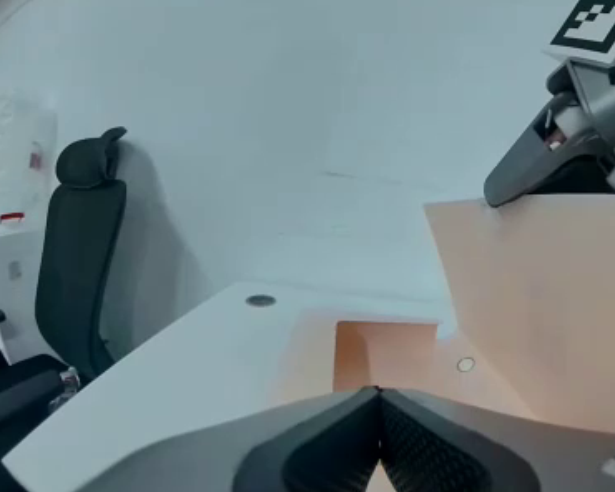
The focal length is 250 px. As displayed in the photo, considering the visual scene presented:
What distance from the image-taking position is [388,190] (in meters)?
0.607

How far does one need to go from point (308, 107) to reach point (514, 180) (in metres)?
0.593

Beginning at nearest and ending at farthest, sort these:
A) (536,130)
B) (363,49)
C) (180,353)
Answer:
(536,130)
(180,353)
(363,49)

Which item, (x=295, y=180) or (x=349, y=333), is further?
(x=295, y=180)

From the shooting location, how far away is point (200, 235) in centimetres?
72.3

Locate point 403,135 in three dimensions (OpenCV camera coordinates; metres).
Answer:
(0.228, -0.288, 0.581)

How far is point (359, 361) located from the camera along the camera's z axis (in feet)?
1.156

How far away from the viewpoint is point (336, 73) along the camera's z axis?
594 mm

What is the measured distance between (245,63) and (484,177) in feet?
2.362

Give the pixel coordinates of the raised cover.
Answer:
[552, 295]

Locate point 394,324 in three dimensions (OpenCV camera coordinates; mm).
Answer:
(136, 128, 371)

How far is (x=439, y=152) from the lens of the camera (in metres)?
0.566

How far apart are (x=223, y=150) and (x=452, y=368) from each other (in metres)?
0.731

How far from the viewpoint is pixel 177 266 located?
2.468 ft

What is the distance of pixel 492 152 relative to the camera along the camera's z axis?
1.745ft

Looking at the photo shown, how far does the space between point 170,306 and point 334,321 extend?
2.102 feet

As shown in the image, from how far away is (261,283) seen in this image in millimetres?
693

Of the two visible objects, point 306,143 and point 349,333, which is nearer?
point 349,333
